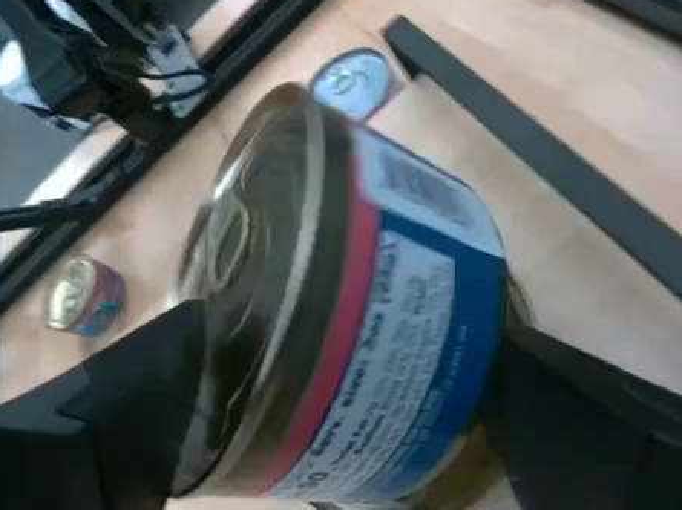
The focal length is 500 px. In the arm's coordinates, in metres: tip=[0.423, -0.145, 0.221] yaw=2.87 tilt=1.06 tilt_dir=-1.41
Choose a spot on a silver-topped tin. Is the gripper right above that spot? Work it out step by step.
Silver-topped tin: pixel (334, 296)
Spot straight below the gripper: (339, 321)
Offset right in the picture ≈ 0.015 m
Offset up in the picture ≈ -0.008 m, ignoring height (the point only appears above the landing spot because of the viewpoint)
Picture right, in the arm's axes = (cos(yaw), sin(yaw)) = (cos(2.87), sin(2.87)) = (-0.963, 0.268)
Picture up, in the arm's axes = (-sin(yaw), cos(yaw)) = (-0.268, -0.963)
Move = offset right * picture right + offset up * picture up = 0.015 * (-0.963, 0.268) + (-0.008) * (-0.268, -0.963) = (-0.012, 0.012) m
Goal = tip + move = (0.423, -0.145) + (-0.012, 0.012) = (0.411, -0.133) m
Distance to move = sqrt((-0.012)^2 + 0.012^2) = 0.017 m
Lined up (within 0.02 m)? 0.017 < 0.02, so yes
